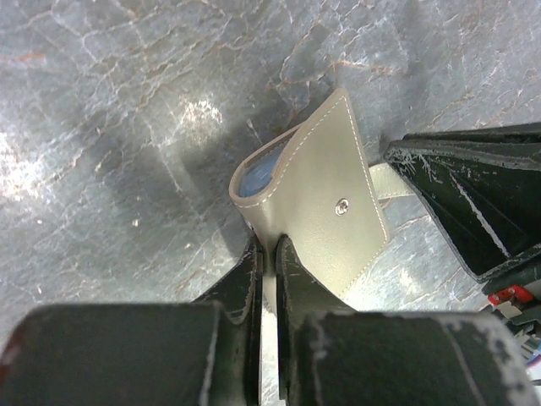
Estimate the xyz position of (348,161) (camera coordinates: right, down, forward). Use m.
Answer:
(0.034, -0.020, 0.156)

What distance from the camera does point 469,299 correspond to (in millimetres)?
295

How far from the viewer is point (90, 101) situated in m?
0.119

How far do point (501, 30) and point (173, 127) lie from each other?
0.702 ft

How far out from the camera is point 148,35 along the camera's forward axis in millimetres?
121

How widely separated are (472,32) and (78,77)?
21.2 centimetres

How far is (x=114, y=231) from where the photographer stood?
0.137 metres

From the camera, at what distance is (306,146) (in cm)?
12.7

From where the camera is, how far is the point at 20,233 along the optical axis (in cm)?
12.2

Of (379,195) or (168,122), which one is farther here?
(379,195)

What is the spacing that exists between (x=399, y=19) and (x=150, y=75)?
0.129 metres

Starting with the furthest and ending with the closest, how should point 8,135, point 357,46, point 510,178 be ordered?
point 357,46
point 510,178
point 8,135

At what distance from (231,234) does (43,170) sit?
0.266 feet

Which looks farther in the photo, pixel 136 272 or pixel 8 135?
pixel 136 272

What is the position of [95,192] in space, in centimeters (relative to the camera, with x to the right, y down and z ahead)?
(-7.1, -0.5, 12.9)

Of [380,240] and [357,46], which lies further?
[380,240]

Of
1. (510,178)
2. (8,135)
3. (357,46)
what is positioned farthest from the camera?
(357,46)

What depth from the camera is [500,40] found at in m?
0.210

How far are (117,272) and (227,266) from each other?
51 millimetres

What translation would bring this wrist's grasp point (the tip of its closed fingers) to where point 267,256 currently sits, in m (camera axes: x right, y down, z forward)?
(-0.001, 0.001, -0.019)

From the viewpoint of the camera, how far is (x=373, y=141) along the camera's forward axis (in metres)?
0.187

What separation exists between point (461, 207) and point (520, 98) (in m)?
0.145

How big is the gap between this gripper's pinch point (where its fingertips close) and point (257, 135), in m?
0.052

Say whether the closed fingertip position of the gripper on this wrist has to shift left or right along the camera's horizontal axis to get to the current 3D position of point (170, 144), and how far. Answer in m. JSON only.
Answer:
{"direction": "left", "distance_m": 0.041}

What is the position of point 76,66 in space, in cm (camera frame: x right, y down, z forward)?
(-6.9, -4.8, 11.4)

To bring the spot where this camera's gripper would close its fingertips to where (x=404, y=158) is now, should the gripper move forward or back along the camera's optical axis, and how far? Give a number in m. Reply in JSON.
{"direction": "forward", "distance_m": 0.024}

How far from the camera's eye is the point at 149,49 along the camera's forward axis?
123 millimetres
